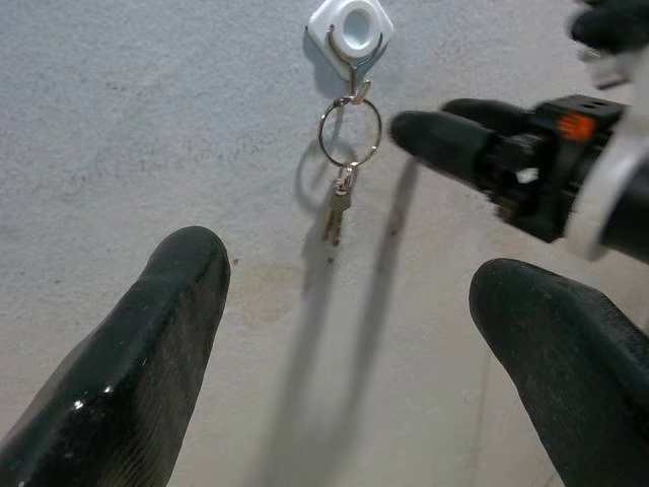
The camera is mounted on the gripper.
the keys at x=334, y=208 → the hook at x=350, y=30 length: 106 mm
the keys at x=334, y=208 vs the hook at x=350, y=30 depth delta: 39 mm
the spot at x=544, y=32 z-depth: 300 mm
farther target (the spot at x=276, y=269, the spot at x=474, y=384): The spot at x=474, y=384
Euclidean the spot at x=28, y=385–the spot at x=192, y=385: 206 mm
